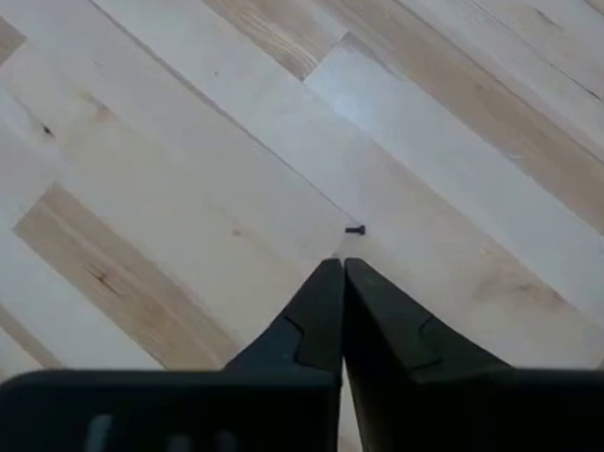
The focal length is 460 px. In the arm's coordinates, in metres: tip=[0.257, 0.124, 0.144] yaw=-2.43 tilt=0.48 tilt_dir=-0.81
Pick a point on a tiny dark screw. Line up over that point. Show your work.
Tiny dark screw: at (352, 230)
Where the gripper would land: (327, 266)
Gap right in the picture ≈ 0.014 m
Gap up in the picture ≈ 0.021 m
Picture right, in the arm's axes = (cos(yaw), sin(yaw)) = (cos(-2.43), sin(-2.43)) = (-0.757, -0.653)
Picture up, in the arm's axes = (-sin(yaw), cos(yaw)) = (0.653, -0.757)
Move = gap right · picture right + gap up · picture up = 0.014 · (-0.757, -0.653) + 0.021 · (0.653, -0.757) = (0.003, -0.025) m
New position = tip + move = (0.257, 0.124) + (0.003, -0.025) = (0.260, 0.099) m
Length of the move = √(0.003² + (-0.025)²) = 0.025 m
Lined up already (within 0.02 m)? 0.025 ≥ 0.02, so no
